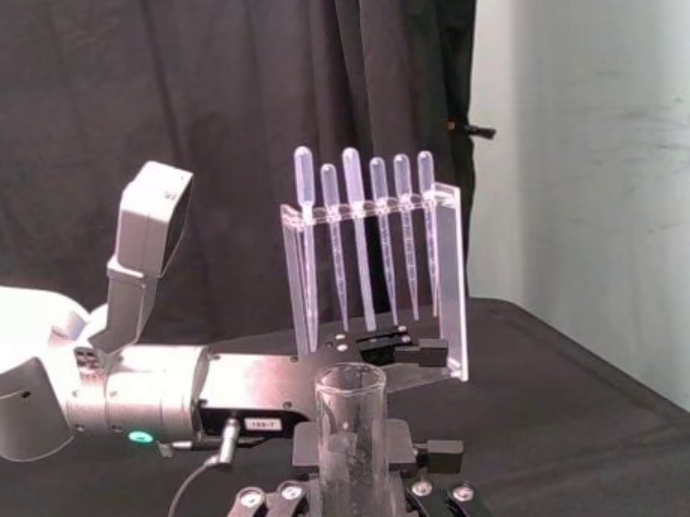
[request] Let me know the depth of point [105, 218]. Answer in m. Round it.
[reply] 1.19 m.
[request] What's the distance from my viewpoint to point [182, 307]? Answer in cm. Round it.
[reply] It's roughly 125 cm from the lens.
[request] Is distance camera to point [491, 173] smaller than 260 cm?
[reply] yes
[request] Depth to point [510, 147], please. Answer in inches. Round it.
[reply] Roughly 50 in.
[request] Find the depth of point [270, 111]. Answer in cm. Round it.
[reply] I'd estimate 111 cm.
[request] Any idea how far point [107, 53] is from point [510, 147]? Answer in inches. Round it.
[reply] About 33 in apart.
